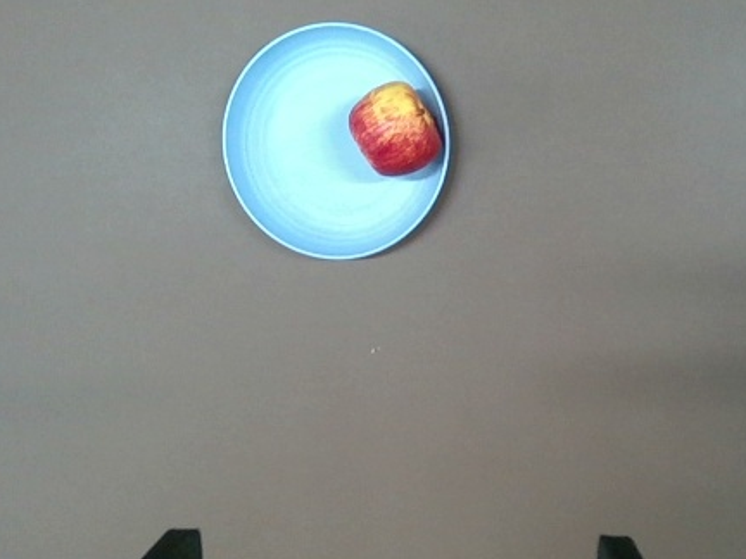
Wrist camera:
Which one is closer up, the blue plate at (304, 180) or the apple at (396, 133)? the apple
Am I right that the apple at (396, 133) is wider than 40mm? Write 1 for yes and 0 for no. 1
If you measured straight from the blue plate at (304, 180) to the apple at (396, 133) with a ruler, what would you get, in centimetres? 12.2cm
